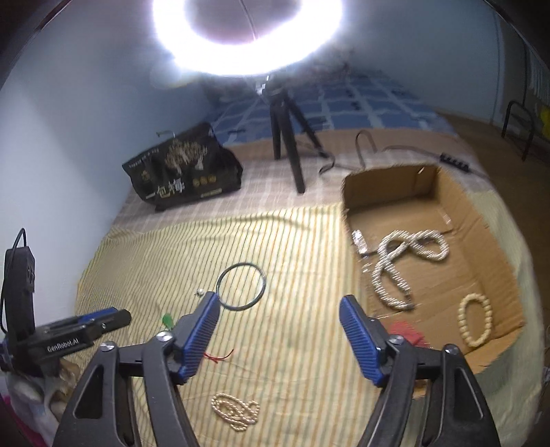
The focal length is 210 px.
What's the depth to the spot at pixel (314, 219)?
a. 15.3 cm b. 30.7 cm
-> b.
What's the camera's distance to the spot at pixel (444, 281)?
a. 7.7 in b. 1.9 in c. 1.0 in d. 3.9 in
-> a.
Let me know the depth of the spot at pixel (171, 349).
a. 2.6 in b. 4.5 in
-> a.
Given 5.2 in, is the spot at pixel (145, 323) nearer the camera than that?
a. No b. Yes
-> a.
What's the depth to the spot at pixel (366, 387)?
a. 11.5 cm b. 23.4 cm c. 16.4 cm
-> c.
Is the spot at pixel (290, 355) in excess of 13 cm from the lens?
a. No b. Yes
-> b.
